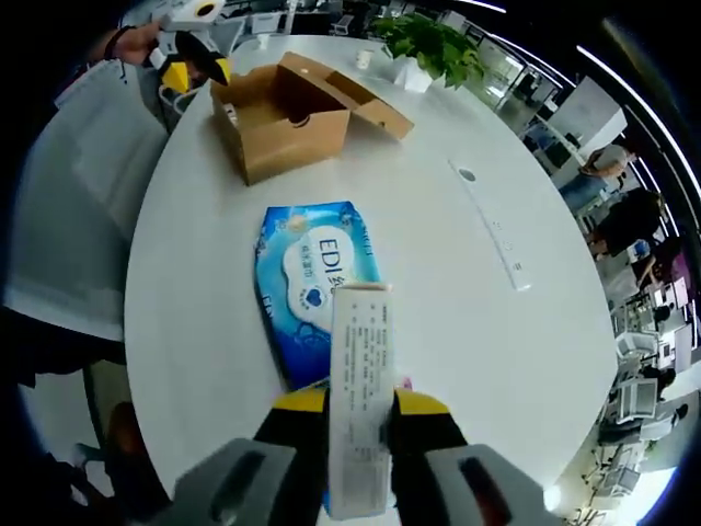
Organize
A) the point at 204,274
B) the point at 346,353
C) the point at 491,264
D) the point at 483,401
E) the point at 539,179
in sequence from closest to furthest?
the point at 346,353
the point at 204,274
the point at 483,401
the point at 491,264
the point at 539,179

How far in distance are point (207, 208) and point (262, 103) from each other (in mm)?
307

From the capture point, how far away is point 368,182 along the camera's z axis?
1.061 feet

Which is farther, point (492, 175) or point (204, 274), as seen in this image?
point (492, 175)

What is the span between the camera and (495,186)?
42.5 cm

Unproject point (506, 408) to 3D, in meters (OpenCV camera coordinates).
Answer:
(0.206, 0.178, 0.242)

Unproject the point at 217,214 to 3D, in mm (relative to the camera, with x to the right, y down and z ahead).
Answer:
(-184, -87, 246)

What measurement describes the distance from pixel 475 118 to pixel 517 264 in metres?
0.63

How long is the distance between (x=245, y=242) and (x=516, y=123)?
18.204 feet

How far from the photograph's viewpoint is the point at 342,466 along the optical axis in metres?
0.08

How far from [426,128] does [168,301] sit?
595 mm

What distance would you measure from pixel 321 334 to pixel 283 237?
0.336 ft

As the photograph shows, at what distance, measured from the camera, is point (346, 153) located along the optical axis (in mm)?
339

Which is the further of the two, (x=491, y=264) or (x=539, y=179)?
(x=539, y=179)

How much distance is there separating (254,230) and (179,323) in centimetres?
14.1

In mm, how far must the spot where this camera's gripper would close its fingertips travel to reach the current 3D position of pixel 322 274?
116

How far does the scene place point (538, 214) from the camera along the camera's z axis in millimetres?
449

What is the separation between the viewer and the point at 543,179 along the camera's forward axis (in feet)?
1.92

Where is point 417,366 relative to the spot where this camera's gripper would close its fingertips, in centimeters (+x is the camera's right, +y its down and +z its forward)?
(5.2, 3.9, 11.1)

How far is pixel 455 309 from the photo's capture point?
0.911ft

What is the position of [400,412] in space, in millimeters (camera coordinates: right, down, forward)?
(16, 52, 81)

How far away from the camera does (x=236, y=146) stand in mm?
239

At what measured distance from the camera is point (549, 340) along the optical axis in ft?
1.01

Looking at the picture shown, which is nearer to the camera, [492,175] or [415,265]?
[415,265]

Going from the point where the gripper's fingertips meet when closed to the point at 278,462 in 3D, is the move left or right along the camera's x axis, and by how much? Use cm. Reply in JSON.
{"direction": "left", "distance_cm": 3.5}

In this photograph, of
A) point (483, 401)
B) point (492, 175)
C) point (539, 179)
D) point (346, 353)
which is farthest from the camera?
point (539, 179)

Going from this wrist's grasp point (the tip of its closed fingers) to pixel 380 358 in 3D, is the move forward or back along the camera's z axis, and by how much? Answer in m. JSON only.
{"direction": "back", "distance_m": 0.037}
